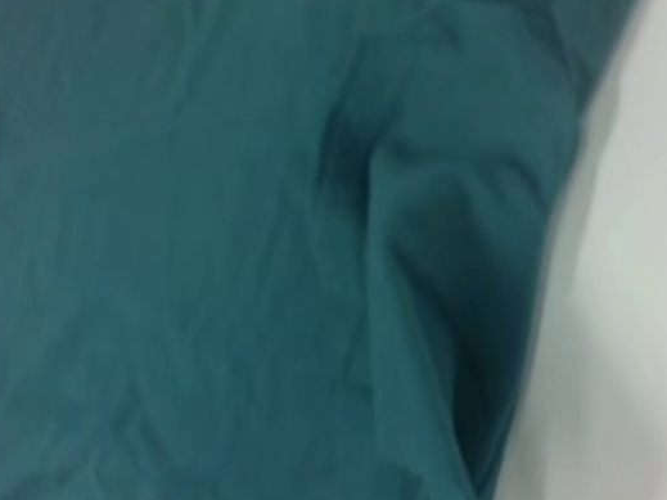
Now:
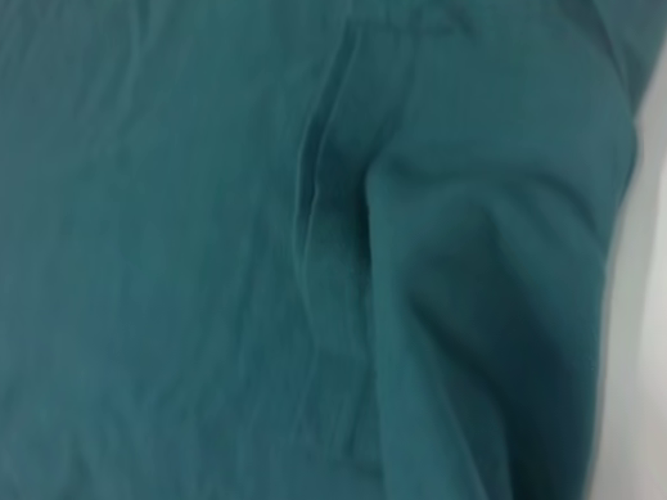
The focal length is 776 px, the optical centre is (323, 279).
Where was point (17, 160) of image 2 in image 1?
[83, 137]
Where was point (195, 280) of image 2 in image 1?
[230, 241]
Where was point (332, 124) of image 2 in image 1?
[345, 114]
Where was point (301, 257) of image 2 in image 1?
[315, 223]
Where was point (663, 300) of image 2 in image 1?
[596, 261]
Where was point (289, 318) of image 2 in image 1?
[304, 272]
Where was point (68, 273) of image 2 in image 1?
[125, 233]
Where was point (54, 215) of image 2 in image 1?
[114, 185]
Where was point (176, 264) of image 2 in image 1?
[214, 227]
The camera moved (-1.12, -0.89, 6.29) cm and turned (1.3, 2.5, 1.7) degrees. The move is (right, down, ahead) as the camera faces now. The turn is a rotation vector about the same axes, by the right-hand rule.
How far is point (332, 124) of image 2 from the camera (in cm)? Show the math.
Same point in image 1: (345, 114)
Lens distortion: small
Corrected for the turn = (345, 114) rotated by (-1.3, -2.5, -1.7) degrees = (306, 132)
Parallax in x = 306 - 332 = -26 px
Pixels from centre = 306 - 323 = -17 px
Depth = (focal length × move right - pixels from centre × move ahead) / parallax = (776 × (-1.12) - (-17) × 6.29) / (-26) = (-869.12 - (-106.93)) / (-26) = -762.19 / (-26) = 29.3 cm
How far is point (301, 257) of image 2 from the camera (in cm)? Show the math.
Same point in image 1: (315, 223)
Lens distortion: small
Corrected for the turn = (315, 223) rotated by (-1.3, -2.5, -1.7) degrees = (280, 241)
Parallax in x = 280 - 301 = -21 px
Pixels from centre = 280 - 323 = -43 px
Depth = (focal length × move right - pixels from centre × move ahead) / parallax = (776 × (-1.12) - (-43) × 6.29) / (-21) = (-869.12 - (-270.47)) / (-21) = -598.65 / (-21) = 28.5 cm
